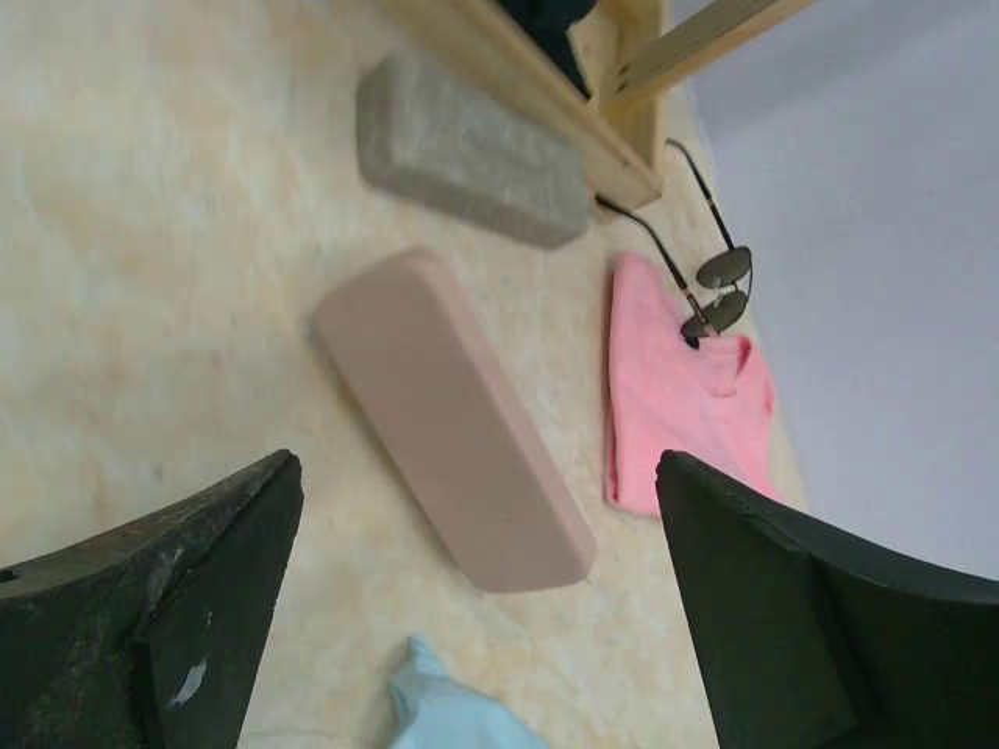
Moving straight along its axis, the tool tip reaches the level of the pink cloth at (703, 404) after 22.5cm.
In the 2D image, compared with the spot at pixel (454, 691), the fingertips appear higher.
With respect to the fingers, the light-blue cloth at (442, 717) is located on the left.
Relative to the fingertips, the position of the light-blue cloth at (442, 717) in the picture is lower.
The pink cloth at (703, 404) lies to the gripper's right.
